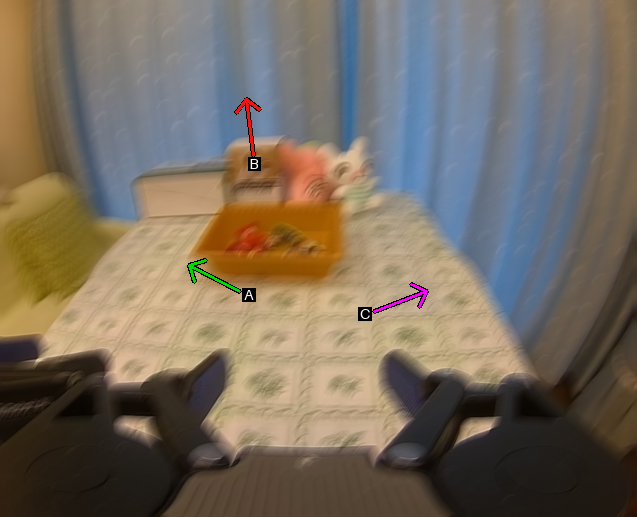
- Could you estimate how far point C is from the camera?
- 22.7 in
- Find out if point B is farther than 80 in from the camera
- No
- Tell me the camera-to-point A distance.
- 26.0 in
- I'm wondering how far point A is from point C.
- 18.6 in
